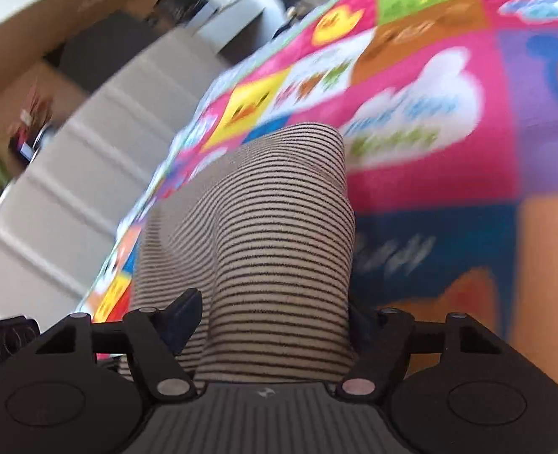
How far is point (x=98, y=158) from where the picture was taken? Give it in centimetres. Point (x=98, y=158) sits about 77.3 centimeters away.
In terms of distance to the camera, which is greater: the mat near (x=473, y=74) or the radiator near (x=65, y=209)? That would be the radiator.
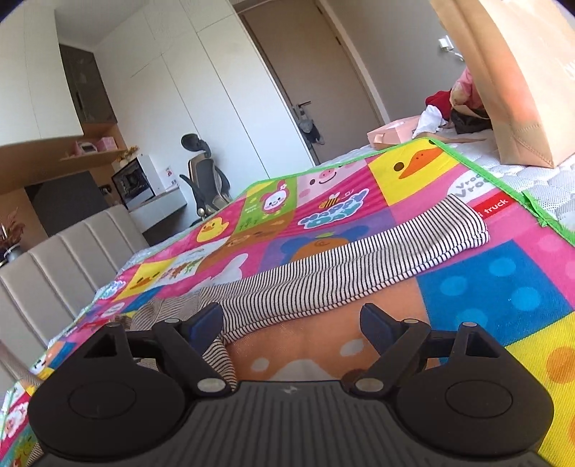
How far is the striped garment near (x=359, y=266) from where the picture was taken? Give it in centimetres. The striped garment near (x=359, y=266) sits about 23.7 centimeters away.
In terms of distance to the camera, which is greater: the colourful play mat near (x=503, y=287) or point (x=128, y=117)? That would be point (x=128, y=117).
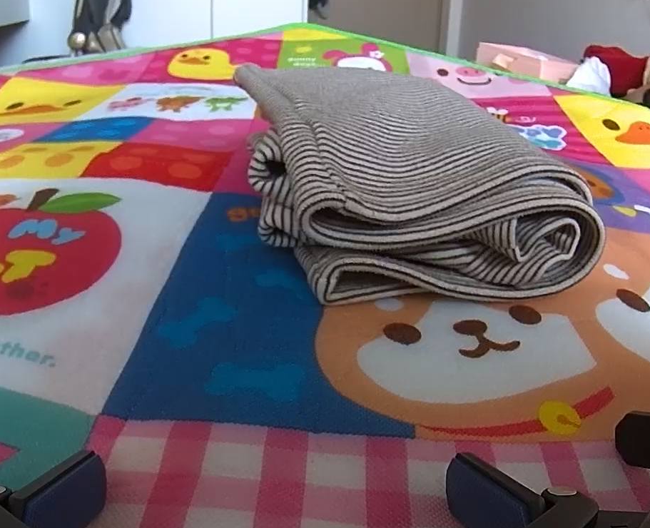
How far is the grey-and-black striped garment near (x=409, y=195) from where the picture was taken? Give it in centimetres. The grey-and-black striped garment near (x=409, y=195) sits about 23.0 centimeters away.
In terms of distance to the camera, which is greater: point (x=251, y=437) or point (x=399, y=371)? That would be point (x=399, y=371).
